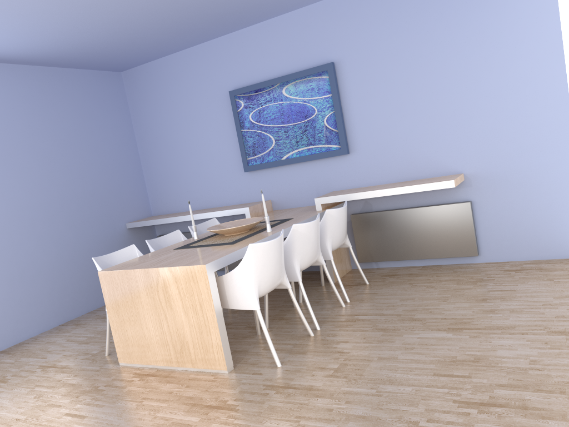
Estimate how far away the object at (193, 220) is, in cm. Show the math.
Opposite edges: (189, 200), (196, 239)
Physical size ~ 34.3 cm
Apparent size = sqrt((196 - 189)**2 + (239 - 200)**2) = 40 px
Focal length ~ 490 px
Depth = focal length * physical size / apparent size = 490 * 34.3 / 40 = 420.2 cm
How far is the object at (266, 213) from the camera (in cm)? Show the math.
Opposite edges: (261, 190), (268, 232)
Physical size ~ 33.5 cm
Apparent size = sqrt((268 - 261)**2 + (232 - 190)**2) = 43 px
Depth = focal length * physical size / apparent size = 490 * 33.5 / 43 = 381.7 cm
